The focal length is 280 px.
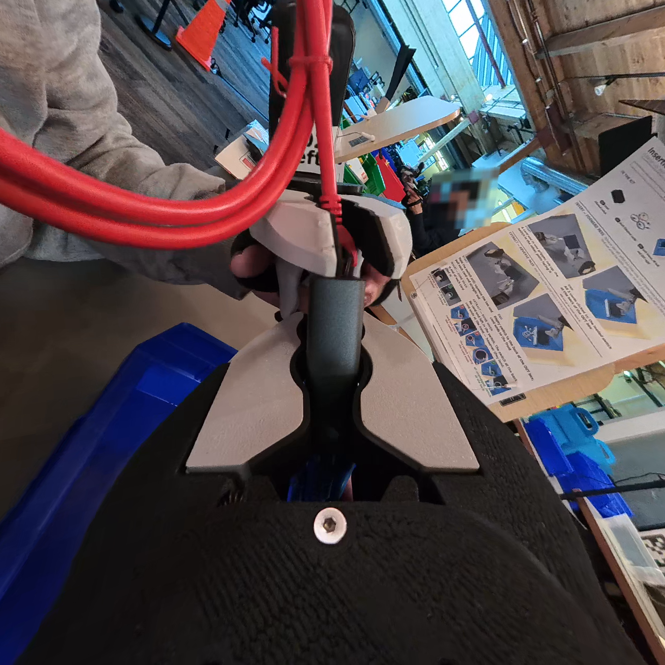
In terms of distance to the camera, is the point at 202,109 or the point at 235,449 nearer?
the point at 235,449

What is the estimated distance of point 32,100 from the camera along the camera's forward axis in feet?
0.585

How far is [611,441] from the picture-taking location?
2938 millimetres

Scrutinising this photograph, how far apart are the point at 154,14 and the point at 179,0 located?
925 mm

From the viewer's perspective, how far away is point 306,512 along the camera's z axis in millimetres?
52

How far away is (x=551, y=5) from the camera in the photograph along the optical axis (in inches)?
153.88

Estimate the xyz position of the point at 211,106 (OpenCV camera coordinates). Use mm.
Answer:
(-978, -1832, 2261)

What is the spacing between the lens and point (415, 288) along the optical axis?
56.5 cm

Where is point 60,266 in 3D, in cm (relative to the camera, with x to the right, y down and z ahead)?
(-25.3, -6.1, 26.0)

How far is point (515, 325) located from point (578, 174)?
6231 mm

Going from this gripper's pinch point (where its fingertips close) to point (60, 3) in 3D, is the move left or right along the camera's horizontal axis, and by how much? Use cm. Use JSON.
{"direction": "left", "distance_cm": 17.3}

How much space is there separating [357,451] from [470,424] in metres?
0.030

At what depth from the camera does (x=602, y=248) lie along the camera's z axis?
0.477 m

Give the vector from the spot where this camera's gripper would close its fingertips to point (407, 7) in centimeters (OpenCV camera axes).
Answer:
(132.2, -575.1, 479.3)

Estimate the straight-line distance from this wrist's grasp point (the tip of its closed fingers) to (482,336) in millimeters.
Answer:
450

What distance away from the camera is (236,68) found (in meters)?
3.143

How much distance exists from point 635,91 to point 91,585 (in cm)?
595.2

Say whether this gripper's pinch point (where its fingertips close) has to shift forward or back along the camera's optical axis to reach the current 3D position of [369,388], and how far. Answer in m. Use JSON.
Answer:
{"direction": "back", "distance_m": 0.061}

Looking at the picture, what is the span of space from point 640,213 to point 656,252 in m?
0.068

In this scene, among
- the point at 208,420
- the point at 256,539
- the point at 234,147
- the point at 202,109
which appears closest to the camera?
the point at 256,539

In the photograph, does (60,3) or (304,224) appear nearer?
(304,224)

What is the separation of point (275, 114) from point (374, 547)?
21.3 cm

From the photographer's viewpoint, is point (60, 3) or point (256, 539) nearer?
point (256, 539)

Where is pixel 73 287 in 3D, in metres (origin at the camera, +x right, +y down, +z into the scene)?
(-0.241, -0.042, 0.260)

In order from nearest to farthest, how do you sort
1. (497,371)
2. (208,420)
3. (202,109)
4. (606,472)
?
(208,420) < (497,371) < (606,472) < (202,109)

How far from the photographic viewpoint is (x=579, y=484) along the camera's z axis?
4.996 feet

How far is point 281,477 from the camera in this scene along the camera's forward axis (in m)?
0.072
